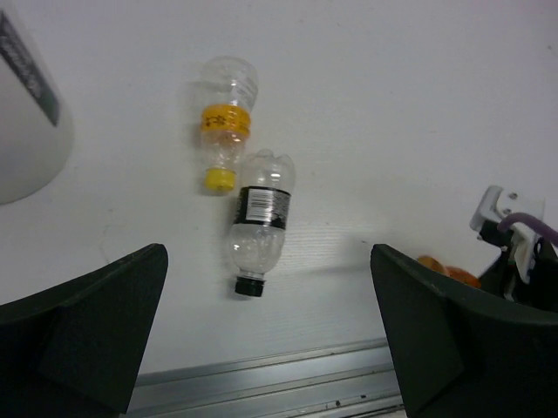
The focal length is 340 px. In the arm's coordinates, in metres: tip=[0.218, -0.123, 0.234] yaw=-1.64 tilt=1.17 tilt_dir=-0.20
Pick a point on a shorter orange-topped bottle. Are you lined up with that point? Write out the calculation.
Shorter orange-topped bottle: pixel (229, 78)
Spot straight below the gripper: (216, 284)
Error right in the image ≈ -0.002 m
Error up in the image ≈ 0.213 m
Image right, in the arm's axes = (cos(yaw), sin(yaw)) = (cos(-1.64), sin(-1.64)) = (-0.069, -0.998)
Image up, in the arm's axes = (-sin(yaw), cos(yaw)) = (0.998, -0.069)
Move = error right × image right + error up × image up = -0.002 × (-0.069, -0.998) + 0.213 × (0.998, -0.069) = (0.213, -0.013) m
Target = tip + move = (0.218, -0.123) + (0.213, -0.013) = (0.431, -0.136) m
Length of the move = √(0.213² + (-0.013)²) = 0.213 m
Lined up (within 0.02 m)? 0.213 ≥ 0.02, so no
